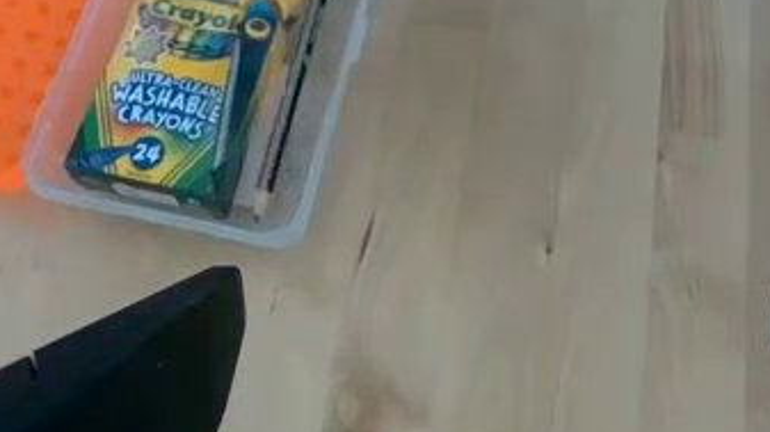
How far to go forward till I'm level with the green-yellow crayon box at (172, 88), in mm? 238 mm
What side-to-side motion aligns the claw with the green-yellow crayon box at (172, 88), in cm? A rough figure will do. left by 13 cm
